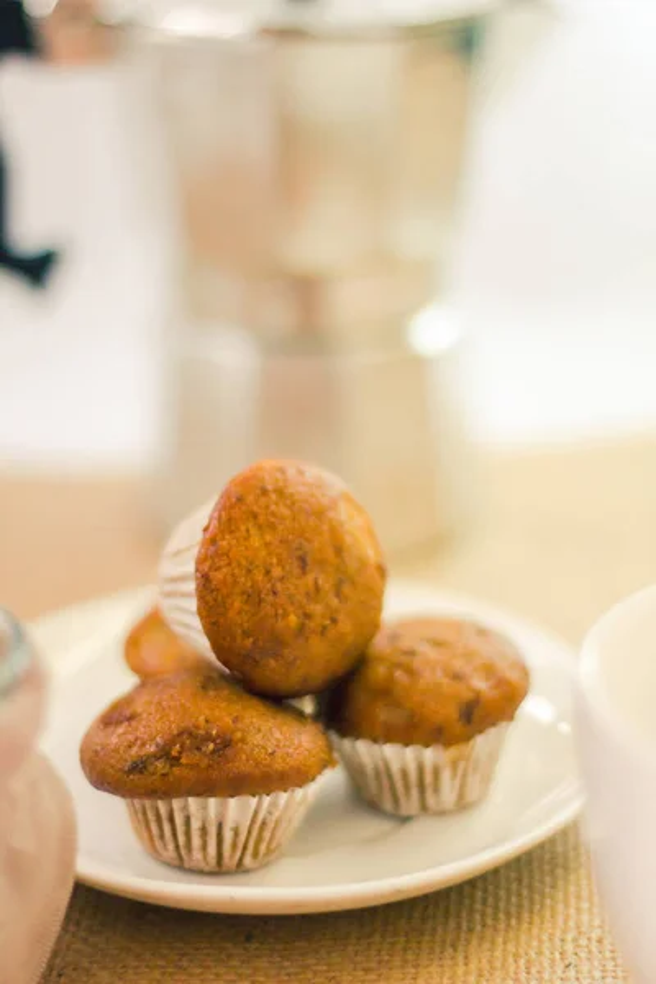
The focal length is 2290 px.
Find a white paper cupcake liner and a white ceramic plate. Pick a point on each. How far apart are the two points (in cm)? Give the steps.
White paper cupcake liner: at (186, 592), depth ≈ 61.7 cm
White ceramic plate: at (335, 820), depth ≈ 63.6 cm
Difference in the image plane ≈ 7.6 cm
Depth difference = 63.6 - 61.7 = 1.9 cm
Total distance = √(difference in the image plane² + depth difference²) = √(7.6² + 1.9²) = 7.8 cm
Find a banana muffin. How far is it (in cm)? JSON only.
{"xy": [205, 768], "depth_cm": 58.1}
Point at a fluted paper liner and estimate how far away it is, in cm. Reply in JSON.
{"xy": [220, 829], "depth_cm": 59.3}
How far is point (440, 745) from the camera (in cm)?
62.4
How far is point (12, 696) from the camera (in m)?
0.51
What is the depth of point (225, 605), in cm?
59.6
